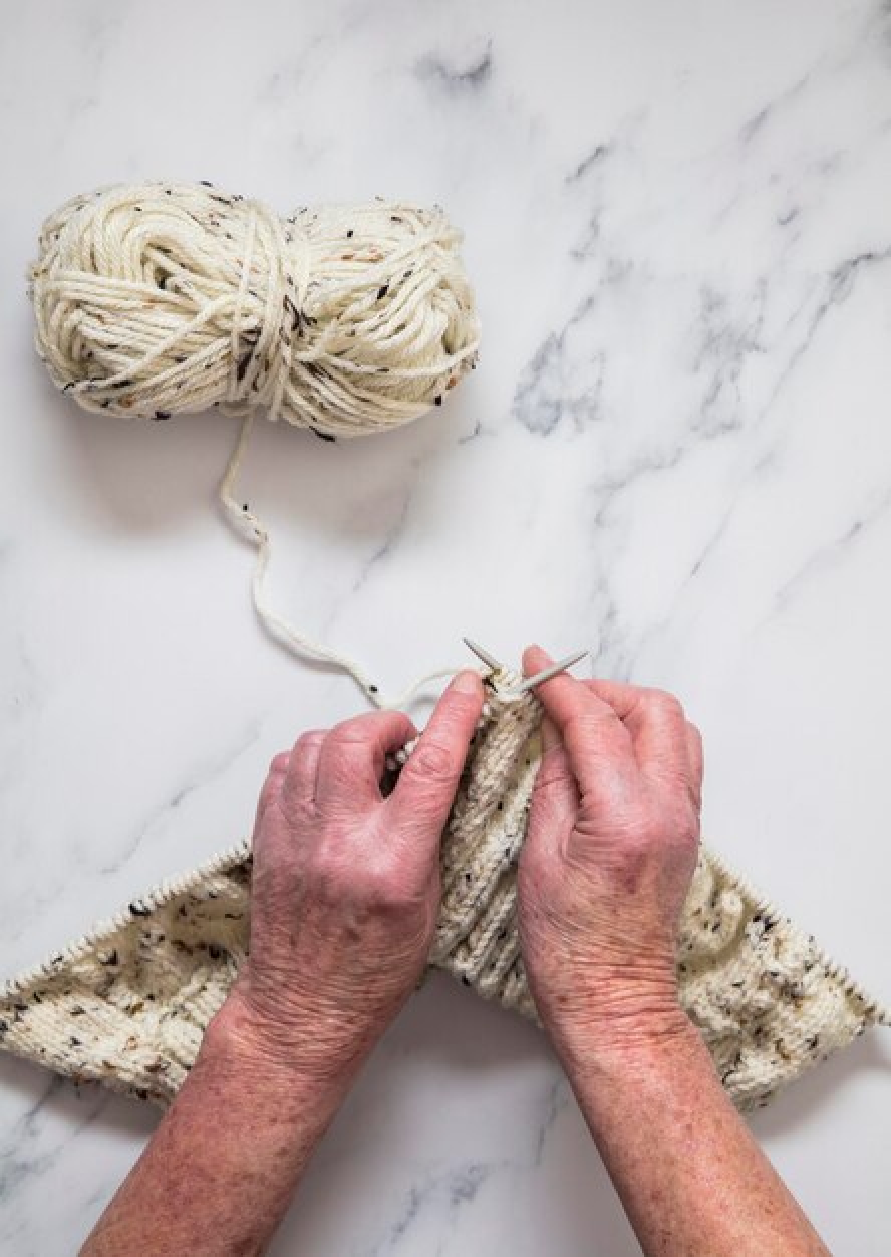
Operator: So how far is the knitting needle @ <548, 671> from the speckled yarn @ <255, 328>? Reply in plain English.
Robot: A straight line from the knitting needle @ <548, 671> to the speckled yarn @ <255, 328> would be 7.1 inches long.
Operator: What is the distance between the camera and the knitting needle @ <548, 671>? Reply in plain English.
Robot: The distance between the lens and the knitting needle @ <548, 671> is 29.8 inches.
Operator: How far from the camera would you say the spot at <695, 695> is? Reply in plain English.
Robot: Looking through the camera, the spot at <695, 695> is about 32.9 inches away.
Operator: Estimate how far the spot at <645, 800> lies from the spot at <269, 1> in the physical scene. Reply in plain English.
Robot: The segment joining the spot at <269, 1> and the spot at <645, 800> has a length of 15.1 inches.
